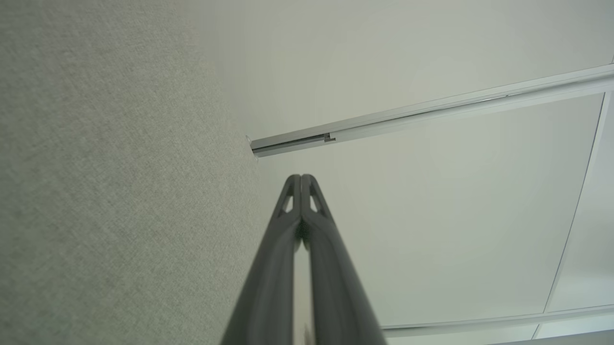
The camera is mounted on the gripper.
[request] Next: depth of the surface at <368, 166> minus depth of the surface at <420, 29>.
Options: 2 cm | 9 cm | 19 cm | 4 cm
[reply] 19 cm
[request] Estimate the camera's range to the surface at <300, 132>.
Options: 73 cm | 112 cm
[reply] 73 cm
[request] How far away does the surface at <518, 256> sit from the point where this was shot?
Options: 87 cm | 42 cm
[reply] 87 cm
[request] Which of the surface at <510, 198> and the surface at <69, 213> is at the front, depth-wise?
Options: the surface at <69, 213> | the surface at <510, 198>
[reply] the surface at <69, 213>
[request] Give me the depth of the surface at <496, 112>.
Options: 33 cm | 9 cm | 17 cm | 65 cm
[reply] 65 cm
